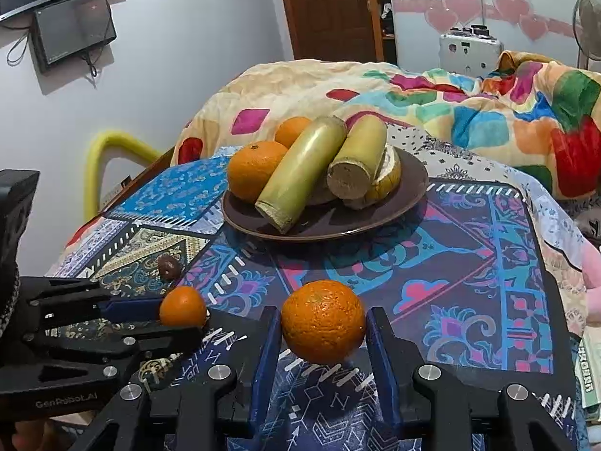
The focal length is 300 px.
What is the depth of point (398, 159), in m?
0.27
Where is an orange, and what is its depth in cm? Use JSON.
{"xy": [322, 317], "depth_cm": 11.2}
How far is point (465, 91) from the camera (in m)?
0.80
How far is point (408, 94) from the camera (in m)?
0.67
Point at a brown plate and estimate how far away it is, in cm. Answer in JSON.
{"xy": [325, 221], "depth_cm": 24.6}
